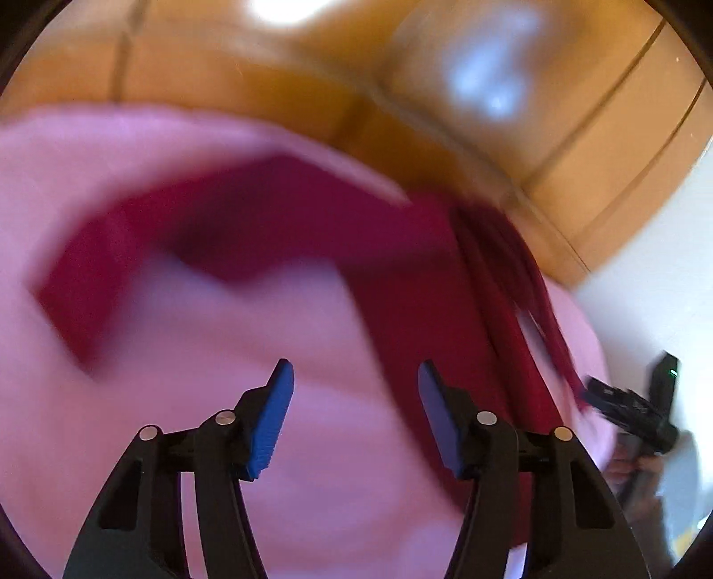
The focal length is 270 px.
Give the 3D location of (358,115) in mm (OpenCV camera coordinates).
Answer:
(4, -276, 354)

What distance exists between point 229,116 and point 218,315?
0.325m

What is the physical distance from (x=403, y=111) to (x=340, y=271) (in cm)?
29.3

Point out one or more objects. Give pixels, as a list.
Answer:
- pink bed sheet (82, 438)
- white wall (647, 267)
- dark red garment (400, 250)

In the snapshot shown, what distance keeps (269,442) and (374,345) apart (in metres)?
0.160

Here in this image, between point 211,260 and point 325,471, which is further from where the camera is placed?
point 211,260

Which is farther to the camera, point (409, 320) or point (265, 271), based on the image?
point (409, 320)

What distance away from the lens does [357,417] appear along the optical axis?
18.5 centimetres

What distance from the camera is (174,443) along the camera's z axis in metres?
0.064

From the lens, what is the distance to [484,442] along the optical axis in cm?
6.7

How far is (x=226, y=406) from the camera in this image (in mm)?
146

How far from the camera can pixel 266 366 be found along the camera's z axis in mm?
176

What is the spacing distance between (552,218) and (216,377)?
756 millimetres

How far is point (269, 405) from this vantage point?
0.085m

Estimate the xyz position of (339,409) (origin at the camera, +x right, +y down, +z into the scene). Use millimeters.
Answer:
(-11, 80, 183)

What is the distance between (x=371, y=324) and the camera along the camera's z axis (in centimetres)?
24.3

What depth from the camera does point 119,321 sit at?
0.131 m
